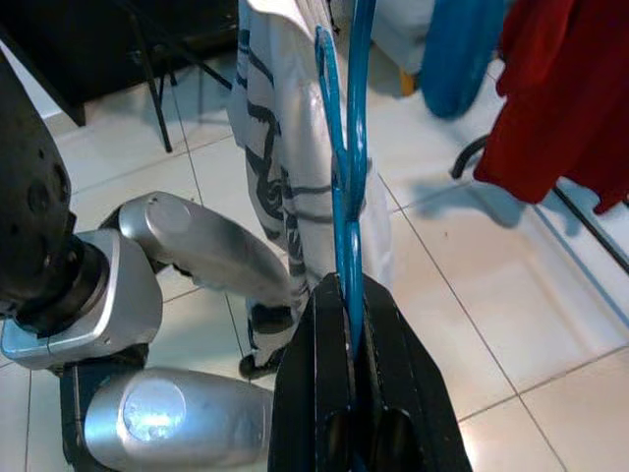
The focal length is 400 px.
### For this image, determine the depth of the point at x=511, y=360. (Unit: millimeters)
~854 mm

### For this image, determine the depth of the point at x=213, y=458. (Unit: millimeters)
~347 mm

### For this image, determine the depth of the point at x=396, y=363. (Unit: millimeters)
~72 mm

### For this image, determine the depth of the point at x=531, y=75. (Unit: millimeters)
~636 mm

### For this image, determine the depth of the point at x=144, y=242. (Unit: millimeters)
~421 mm

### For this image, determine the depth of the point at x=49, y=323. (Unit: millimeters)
~302 mm

